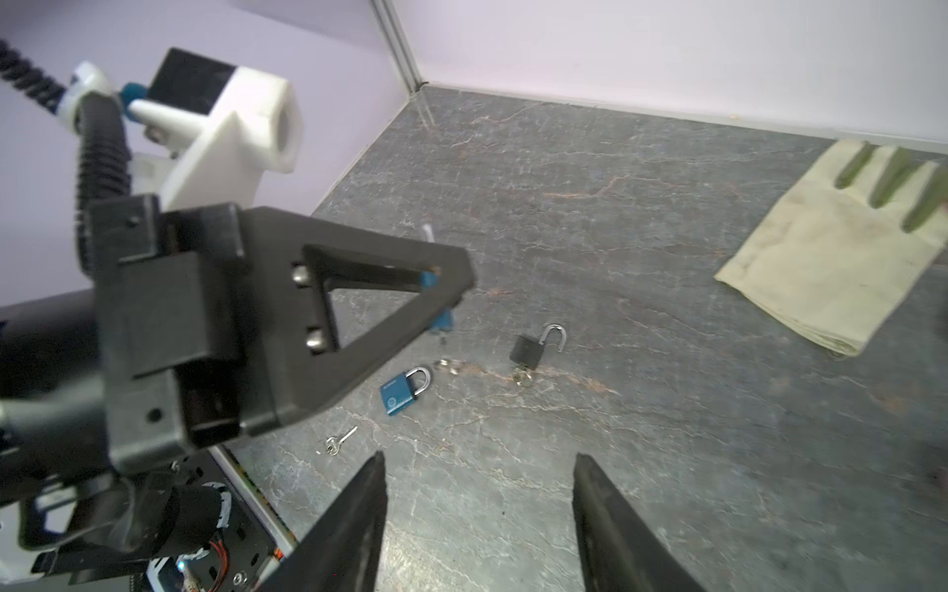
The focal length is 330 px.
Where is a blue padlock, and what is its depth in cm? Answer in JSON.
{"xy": [400, 393], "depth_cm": 39.8}
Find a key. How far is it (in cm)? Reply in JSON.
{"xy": [334, 440], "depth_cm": 40.7}
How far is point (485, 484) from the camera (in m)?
0.341
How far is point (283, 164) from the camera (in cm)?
15.6
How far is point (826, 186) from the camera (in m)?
0.383
